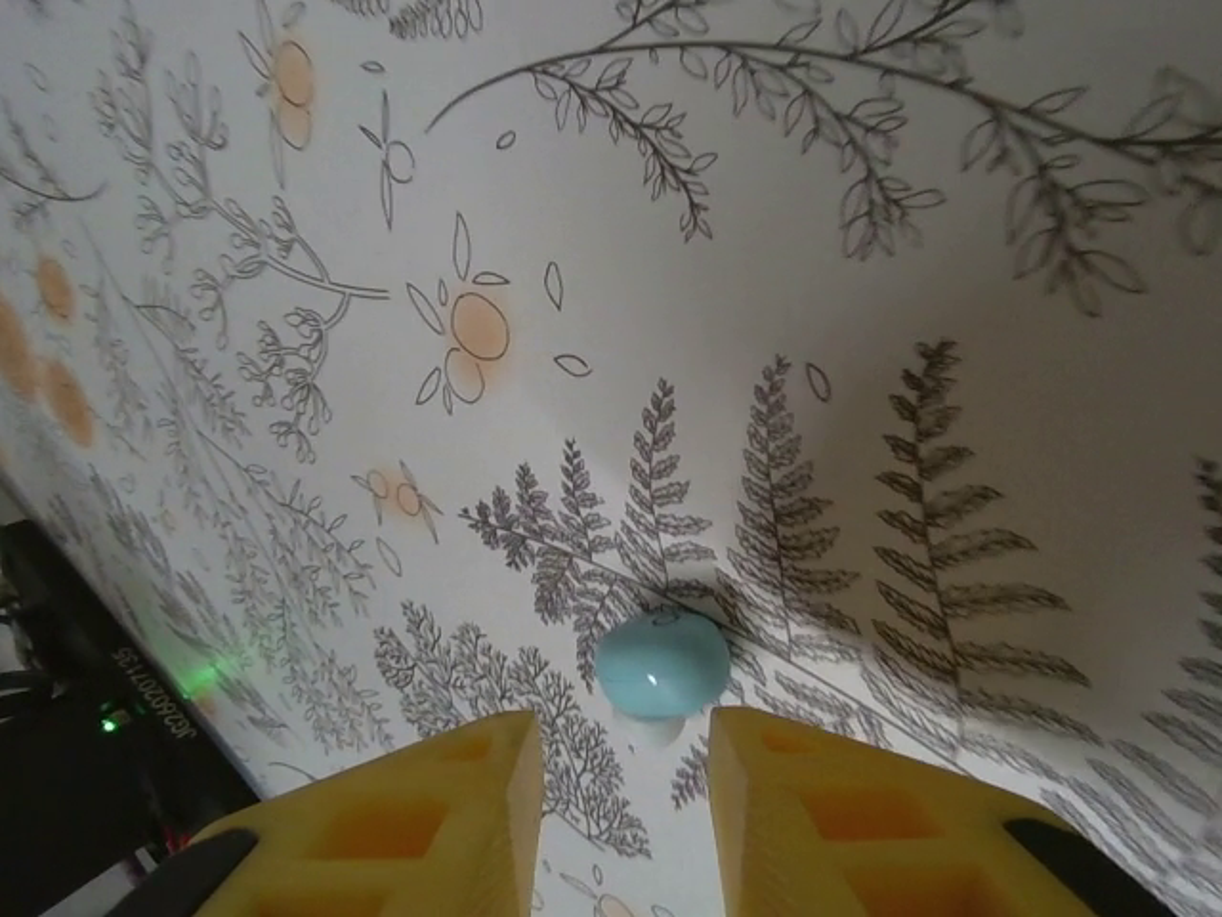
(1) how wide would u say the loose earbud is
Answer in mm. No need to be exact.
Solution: 20 mm
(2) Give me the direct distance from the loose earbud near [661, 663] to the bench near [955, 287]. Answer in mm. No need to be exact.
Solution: 63 mm
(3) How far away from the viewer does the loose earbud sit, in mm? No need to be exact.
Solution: 107 mm
